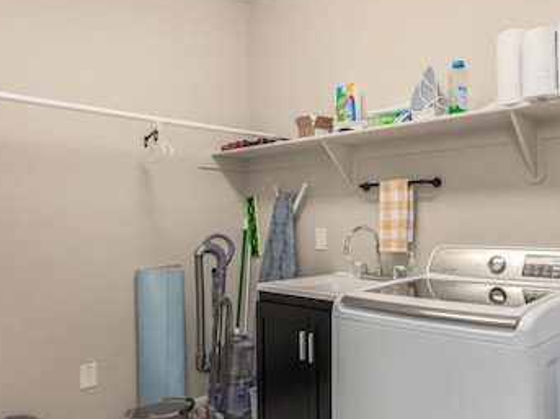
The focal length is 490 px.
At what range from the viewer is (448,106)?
207 centimetres

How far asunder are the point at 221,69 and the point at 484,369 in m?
2.73

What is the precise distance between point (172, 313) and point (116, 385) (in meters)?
0.47

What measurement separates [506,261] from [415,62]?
1.15 meters

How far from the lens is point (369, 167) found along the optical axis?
8.39 ft

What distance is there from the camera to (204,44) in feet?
10.7

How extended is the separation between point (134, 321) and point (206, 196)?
33.9 inches

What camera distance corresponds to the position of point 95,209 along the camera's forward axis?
2.82m

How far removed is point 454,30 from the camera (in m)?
2.18

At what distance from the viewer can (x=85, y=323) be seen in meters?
2.78

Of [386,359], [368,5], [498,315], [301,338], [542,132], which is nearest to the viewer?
[498,315]

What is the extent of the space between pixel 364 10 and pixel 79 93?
1.57 m

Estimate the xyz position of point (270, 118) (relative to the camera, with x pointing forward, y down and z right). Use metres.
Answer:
(3.28, -0.60, -0.04)

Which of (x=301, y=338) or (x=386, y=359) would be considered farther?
(x=301, y=338)

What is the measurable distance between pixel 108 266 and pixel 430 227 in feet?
5.75

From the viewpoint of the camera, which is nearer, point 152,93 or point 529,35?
point 529,35

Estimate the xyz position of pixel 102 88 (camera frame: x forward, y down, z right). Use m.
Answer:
(2.88, -0.65, -0.93)

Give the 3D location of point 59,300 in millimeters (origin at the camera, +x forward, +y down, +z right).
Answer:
(2699, 468, -1083)

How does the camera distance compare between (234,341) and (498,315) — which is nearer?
(498,315)

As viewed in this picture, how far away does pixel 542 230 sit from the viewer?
1838 mm

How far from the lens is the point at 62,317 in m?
2.71

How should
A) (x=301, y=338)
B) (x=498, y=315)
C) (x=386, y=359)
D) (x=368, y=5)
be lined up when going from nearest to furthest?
(x=498, y=315) → (x=386, y=359) → (x=301, y=338) → (x=368, y=5)

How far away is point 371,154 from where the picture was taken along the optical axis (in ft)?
8.36
